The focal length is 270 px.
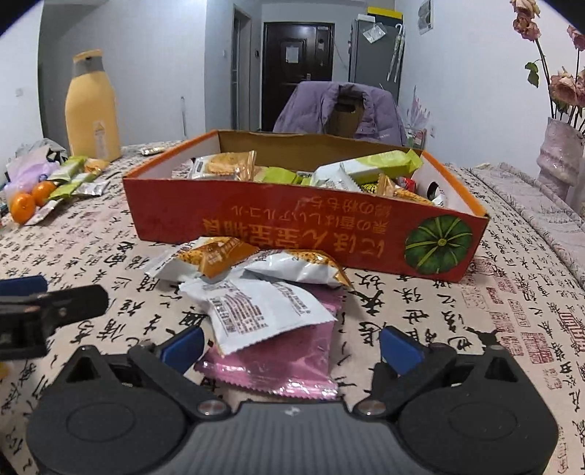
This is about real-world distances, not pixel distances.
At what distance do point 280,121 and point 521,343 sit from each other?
1239 mm

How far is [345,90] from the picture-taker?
0.98 metres

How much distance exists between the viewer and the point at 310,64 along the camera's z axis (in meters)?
3.61

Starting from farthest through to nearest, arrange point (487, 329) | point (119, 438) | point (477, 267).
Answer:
1. point (477, 267)
2. point (487, 329)
3. point (119, 438)

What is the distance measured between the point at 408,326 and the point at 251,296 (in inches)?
4.50

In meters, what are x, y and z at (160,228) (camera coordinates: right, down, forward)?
(-0.128, -0.034, 0.238)

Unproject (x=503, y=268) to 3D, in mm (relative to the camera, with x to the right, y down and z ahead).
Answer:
(236, 5, 239)

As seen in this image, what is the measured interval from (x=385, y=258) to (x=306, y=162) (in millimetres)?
241

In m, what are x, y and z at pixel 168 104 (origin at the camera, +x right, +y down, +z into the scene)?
(-1.304, -1.666, 2.262)

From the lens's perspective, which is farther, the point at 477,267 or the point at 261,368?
the point at 477,267

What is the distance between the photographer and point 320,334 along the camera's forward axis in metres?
0.13

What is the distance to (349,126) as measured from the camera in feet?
3.51

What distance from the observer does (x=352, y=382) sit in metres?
0.14

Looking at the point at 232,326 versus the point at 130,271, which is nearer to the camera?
the point at 232,326

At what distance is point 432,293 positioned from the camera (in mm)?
207

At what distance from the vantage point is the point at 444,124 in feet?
4.48

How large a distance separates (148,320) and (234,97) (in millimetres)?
3741

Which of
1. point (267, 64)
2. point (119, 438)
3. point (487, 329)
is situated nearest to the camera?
point (119, 438)

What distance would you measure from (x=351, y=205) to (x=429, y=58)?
7.294ft

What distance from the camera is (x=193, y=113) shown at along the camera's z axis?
2.34 m

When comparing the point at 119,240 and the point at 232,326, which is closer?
the point at 232,326

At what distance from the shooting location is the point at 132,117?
2.33 metres

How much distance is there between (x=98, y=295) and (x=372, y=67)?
124.46 inches
